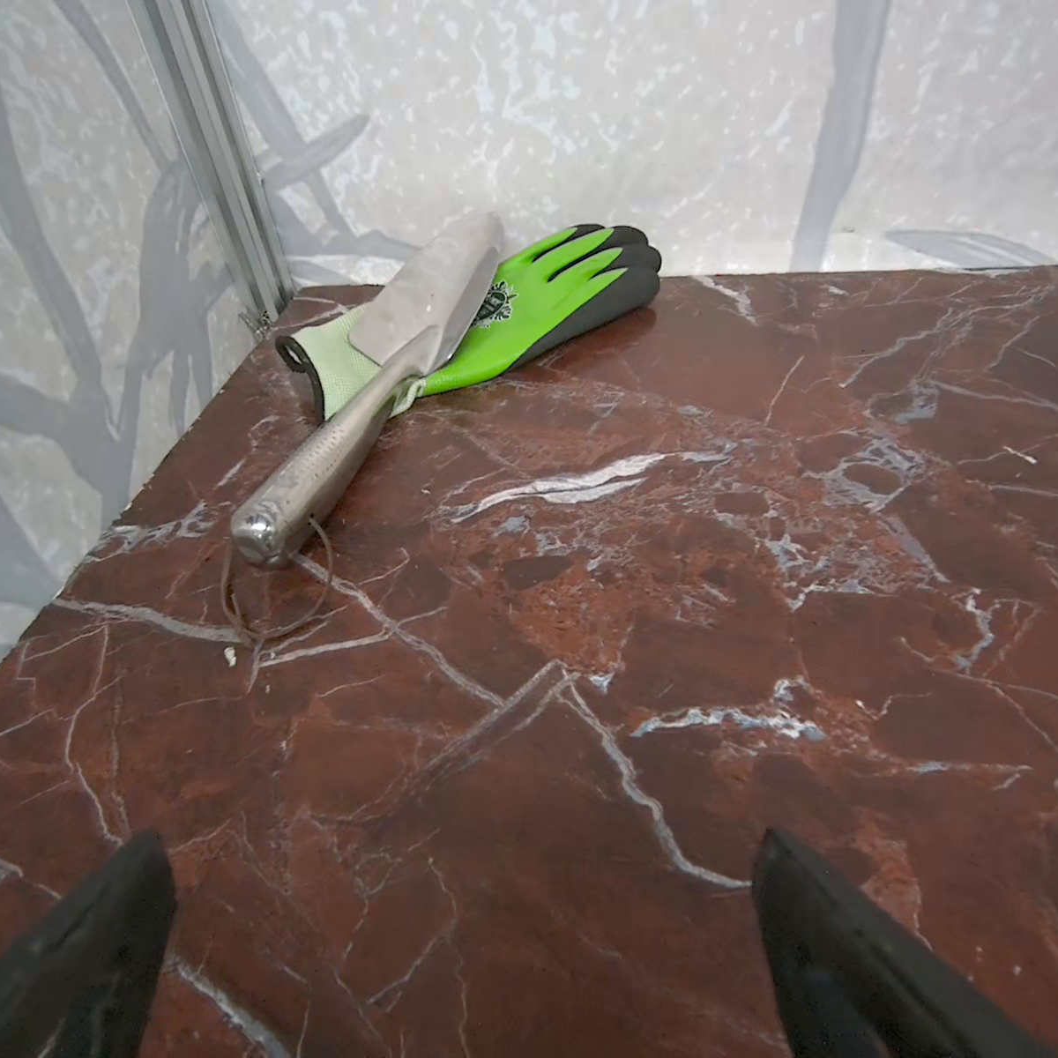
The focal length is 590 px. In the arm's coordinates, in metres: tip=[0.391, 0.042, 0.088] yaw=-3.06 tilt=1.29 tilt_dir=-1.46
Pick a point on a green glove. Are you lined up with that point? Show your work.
Green glove: at (583, 277)
Where the gripper would land if it went straight down: (494, 991)
Gap right in the picture ≈ 0.074 m
Gap up in the picture ≈ 0.312 m
Picture right, in the arm's axes = (cos(yaw), sin(yaw)) = (cos(-3.06), sin(-3.06)) = (-0.997, -0.082)
Picture up, in the arm's axes = (-sin(yaw), cos(yaw)) = (0.082, -0.997)
Move = gap right * picture right + gap up * picture up = 0.074 * (-0.997, -0.082) + 0.312 * (0.082, -0.997) = (-0.048, -0.317) m
Goal = tip + move = (0.391, 0.042) + (-0.048, -0.317) = (0.343, -0.275) m
Length of the move = sqrt((-0.048)^2 + (-0.317)^2) = 0.321 m
Lined up (within 0.02 m)? 0.321 >= 0.02, so no
